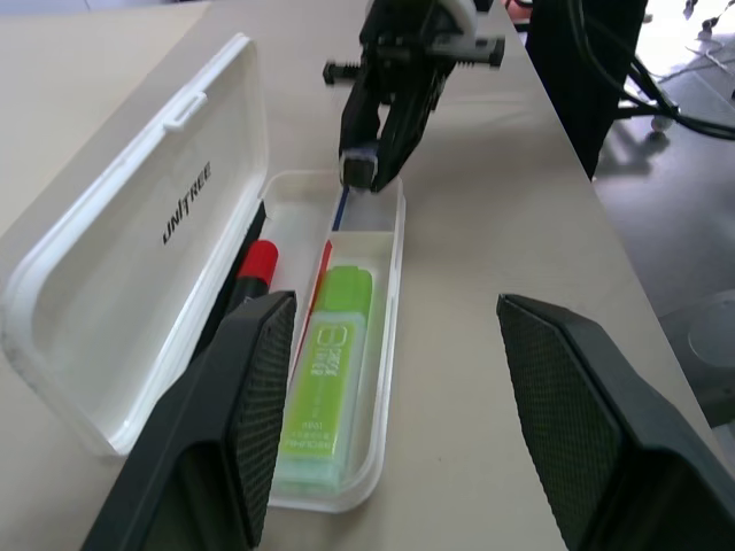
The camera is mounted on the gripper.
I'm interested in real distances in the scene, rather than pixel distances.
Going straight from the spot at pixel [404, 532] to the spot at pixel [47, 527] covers 128mm.
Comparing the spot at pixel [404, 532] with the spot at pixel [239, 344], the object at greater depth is the spot at pixel [404, 532].
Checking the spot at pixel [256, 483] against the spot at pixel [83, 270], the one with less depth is the spot at pixel [256, 483].
